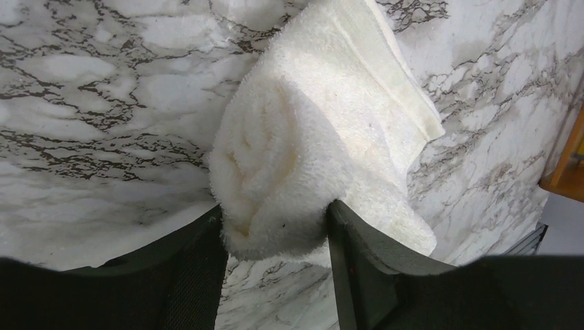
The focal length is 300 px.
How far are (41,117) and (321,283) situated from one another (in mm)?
215

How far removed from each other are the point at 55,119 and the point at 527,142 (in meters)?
0.533

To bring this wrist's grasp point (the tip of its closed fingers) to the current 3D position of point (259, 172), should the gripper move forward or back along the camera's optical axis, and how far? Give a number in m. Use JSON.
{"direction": "back", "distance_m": 0.025}

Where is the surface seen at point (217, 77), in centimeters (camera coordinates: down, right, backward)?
(-4.3, -3.6, -13.8)

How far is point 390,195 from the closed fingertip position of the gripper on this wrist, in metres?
0.060

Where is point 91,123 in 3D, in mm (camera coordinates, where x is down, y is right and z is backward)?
(-18, -80, -116)

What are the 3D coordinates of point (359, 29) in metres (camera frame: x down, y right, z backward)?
(-0.071, 0.033, -0.152)

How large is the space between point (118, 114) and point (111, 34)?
3.0 cm

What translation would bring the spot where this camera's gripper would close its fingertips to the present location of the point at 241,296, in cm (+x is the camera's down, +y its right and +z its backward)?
(6.7, -2.8, -4.9)

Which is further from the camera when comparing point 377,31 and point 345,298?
point 377,31

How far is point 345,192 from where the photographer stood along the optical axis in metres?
0.138

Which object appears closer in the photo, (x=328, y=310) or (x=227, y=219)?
(x=227, y=219)

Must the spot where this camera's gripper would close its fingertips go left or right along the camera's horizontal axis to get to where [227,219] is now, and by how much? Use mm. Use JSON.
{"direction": "left", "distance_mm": 21}

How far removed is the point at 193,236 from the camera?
0.096 meters

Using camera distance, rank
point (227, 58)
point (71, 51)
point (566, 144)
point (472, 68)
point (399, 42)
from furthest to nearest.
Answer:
1. point (566, 144)
2. point (472, 68)
3. point (399, 42)
4. point (227, 58)
5. point (71, 51)

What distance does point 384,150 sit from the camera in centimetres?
17.2

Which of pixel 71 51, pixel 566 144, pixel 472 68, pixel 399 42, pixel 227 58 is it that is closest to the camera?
pixel 71 51

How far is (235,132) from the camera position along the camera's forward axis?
13.4 cm

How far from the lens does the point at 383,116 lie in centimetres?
18.2

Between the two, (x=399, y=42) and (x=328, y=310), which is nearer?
(x=399, y=42)

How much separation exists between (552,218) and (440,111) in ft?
2.122

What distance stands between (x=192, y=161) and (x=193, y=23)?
0.062 metres

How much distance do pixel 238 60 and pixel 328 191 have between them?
7.5 cm

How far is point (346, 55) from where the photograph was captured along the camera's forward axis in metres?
0.154

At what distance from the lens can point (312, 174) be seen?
12.0 centimetres

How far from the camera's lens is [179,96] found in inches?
5.18

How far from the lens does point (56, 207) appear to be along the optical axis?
11.9cm
